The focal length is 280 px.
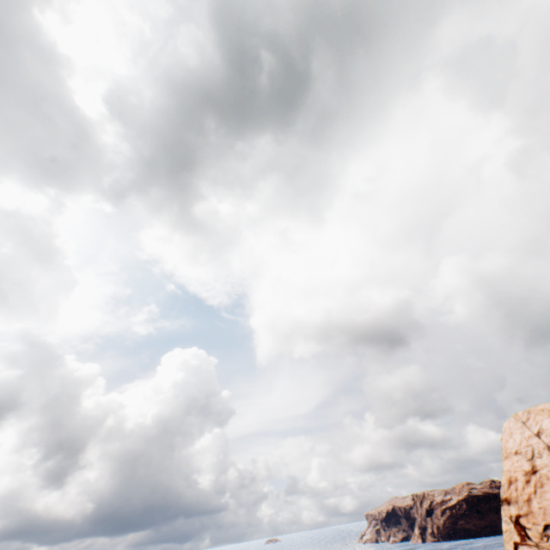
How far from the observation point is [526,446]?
69938mm

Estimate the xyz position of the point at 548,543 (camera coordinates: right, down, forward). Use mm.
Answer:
(57635, 56549, 57906)

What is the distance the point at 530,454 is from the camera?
6844 centimetres

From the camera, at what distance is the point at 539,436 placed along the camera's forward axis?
6831 centimetres

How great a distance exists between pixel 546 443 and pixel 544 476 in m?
7.35

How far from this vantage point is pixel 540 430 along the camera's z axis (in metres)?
68.7

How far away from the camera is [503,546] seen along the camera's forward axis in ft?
261

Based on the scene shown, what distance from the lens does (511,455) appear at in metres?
71.9

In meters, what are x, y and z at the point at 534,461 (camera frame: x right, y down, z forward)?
(63.24, 45.62, 67.12)

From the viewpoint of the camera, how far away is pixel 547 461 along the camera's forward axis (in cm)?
6475

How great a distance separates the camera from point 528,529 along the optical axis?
2431 inches

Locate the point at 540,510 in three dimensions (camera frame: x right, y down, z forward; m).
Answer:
(59.69, 52.75, 61.72)

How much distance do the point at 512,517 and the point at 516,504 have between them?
3.12 metres

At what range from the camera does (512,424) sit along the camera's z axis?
7575cm
